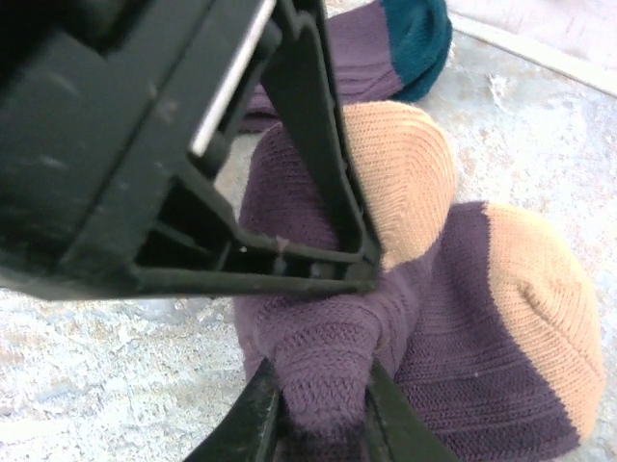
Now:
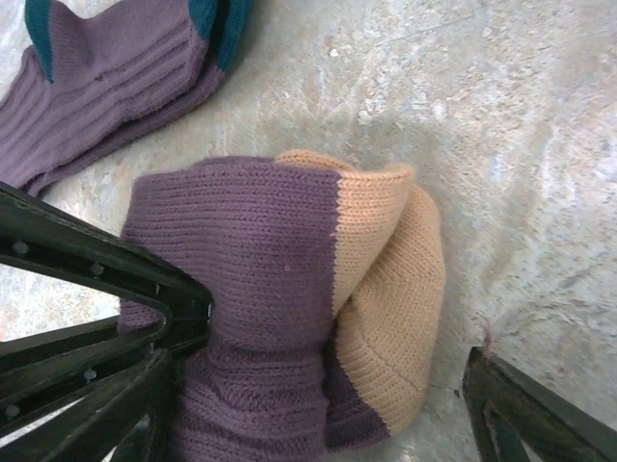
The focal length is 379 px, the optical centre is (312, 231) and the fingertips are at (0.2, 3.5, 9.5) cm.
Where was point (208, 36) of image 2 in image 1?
[408, 83]
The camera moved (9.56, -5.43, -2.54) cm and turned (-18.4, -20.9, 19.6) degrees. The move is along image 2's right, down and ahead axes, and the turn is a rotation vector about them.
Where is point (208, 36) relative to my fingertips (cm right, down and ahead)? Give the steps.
Same point in image 1: (408, 83)
Lens distortion: small
With the camera's turn undone = (408, 83) rotated by (18.4, 20.9, -19.6) degrees = (512, -197)
Disparity in x = 512 - 208 = 304 px
Pixels from centre = 512 - 312 = 200 px
Depth = (focal length * move right - pixels from centre * move ahead) / disparity = (379 * 9.56 - 200 * (-2.54)) / 304 = (3623.24 - (-508)) / 304 = 4131.24 / 304 = 13.6 cm
Right of the camera = (x - centre x) * depth / focal length = (208 - 312) * 13.6 / 379 = -3.7 cm
Down from the camera = (y - centre y) * depth / focal length = (36 - 231) * 13.6 / 379 = -7.0 cm
Offset = (right, down, depth) - fingertips = (-3.7, -7.0, 13.6) - (0.2, 3.5, 9.5) = (-3.9, -10.5, 4.1) cm
Between the fingers? no
